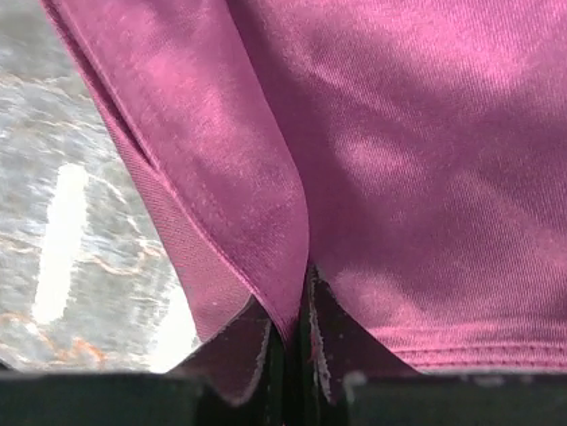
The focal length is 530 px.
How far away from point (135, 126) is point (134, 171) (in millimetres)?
19

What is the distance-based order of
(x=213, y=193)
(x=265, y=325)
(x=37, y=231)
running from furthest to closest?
1. (x=37, y=231)
2. (x=213, y=193)
3. (x=265, y=325)

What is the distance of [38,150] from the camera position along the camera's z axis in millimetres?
175

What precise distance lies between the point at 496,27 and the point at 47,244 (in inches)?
6.39

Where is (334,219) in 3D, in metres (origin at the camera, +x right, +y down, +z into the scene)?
(0.014, 0.002, 0.145)

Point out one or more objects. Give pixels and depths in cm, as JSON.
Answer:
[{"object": "napkin", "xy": [441, 81], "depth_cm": 11.9}]

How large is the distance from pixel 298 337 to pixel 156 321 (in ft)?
0.292

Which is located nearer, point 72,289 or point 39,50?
point 39,50

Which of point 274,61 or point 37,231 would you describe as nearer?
point 274,61

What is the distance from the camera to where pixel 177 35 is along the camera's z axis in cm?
13.7

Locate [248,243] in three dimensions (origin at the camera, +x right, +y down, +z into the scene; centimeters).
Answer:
(-0.9, 0.8, 14.0)

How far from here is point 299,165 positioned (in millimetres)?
143

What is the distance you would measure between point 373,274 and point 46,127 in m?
0.113

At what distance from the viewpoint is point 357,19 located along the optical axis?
121mm

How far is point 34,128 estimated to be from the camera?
0.172 metres

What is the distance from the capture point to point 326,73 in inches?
5.11

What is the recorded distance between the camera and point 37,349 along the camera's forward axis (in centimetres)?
22.1

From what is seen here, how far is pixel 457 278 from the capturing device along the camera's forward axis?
0.457ft
